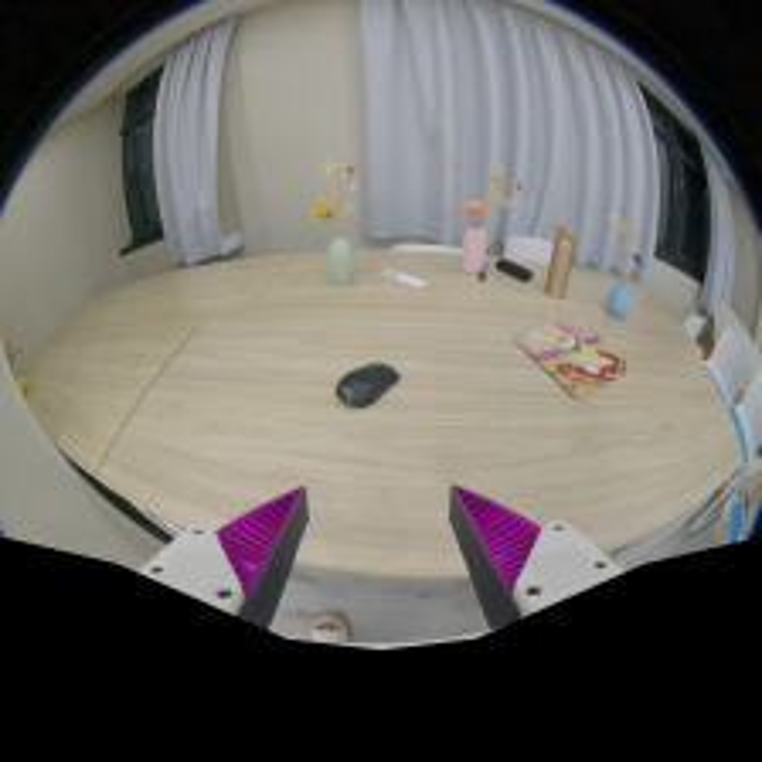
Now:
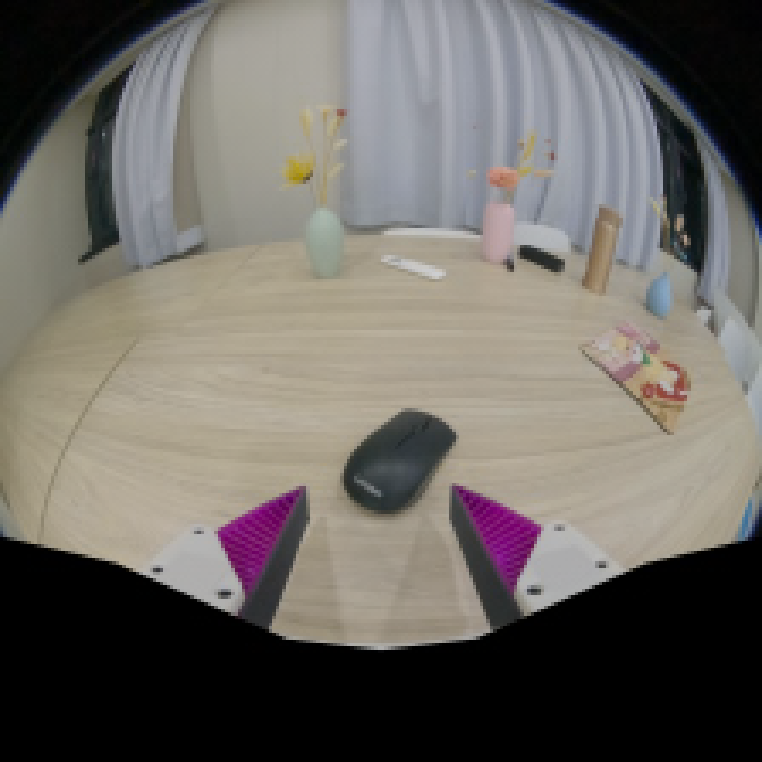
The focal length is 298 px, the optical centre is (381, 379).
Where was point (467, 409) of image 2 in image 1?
[413, 366]
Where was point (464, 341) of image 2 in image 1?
[423, 330]
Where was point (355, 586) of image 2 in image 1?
[334, 440]
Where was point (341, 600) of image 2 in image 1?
[326, 446]
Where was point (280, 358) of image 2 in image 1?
[309, 336]
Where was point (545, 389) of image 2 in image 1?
[470, 359]
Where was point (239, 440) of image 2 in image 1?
[283, 376]
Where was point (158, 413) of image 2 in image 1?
[229, 364]
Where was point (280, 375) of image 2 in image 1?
[308, 345]
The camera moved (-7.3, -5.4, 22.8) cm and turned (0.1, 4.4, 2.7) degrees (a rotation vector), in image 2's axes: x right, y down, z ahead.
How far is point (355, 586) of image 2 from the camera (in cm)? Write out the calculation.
Same point in image 1: (334, 440)
Lens distortion: too large to triangulate
Depth ≈ 16.7 cm
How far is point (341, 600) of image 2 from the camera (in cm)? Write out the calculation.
Same point in image 1: (326, 446)
Lens distortion: too large to triangulate
Depth ≈ 15.8 cm
